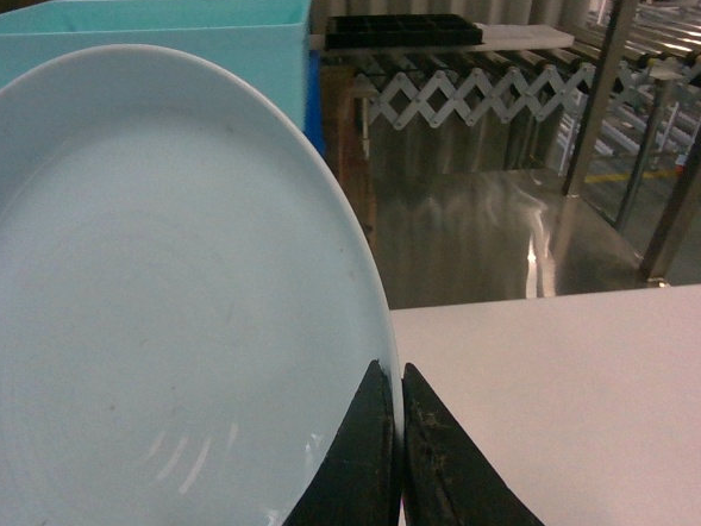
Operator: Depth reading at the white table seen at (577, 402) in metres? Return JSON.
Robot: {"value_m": 0.468}
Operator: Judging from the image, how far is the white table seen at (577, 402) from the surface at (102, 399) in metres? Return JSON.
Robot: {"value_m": 0.457}
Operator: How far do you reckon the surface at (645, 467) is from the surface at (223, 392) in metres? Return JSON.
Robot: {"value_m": 0.433}
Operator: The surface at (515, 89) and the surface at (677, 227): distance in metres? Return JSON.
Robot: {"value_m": 0.636}
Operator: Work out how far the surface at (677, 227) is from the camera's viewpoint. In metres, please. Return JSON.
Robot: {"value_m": 0.990}
